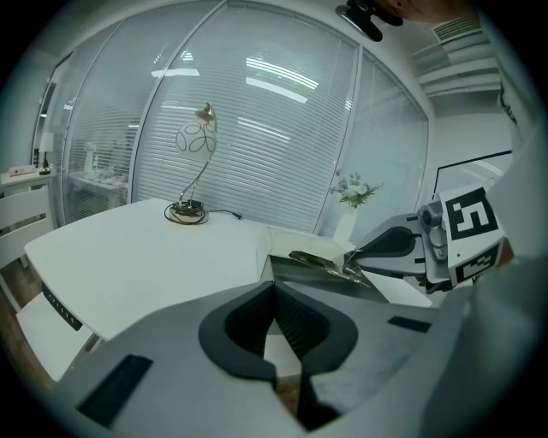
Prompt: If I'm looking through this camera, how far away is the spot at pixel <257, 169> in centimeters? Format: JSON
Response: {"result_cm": 60.6}

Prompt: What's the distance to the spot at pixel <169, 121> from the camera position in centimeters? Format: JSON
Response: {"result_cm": 44.8}

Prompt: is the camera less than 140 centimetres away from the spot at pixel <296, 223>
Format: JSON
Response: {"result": true}

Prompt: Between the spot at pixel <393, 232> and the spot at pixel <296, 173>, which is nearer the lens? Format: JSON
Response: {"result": "spot at pixel <393, 232>"}

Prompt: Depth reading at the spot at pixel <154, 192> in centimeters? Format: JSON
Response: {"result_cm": 53.3}

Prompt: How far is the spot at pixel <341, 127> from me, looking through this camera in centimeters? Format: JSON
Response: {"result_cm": 60.0}

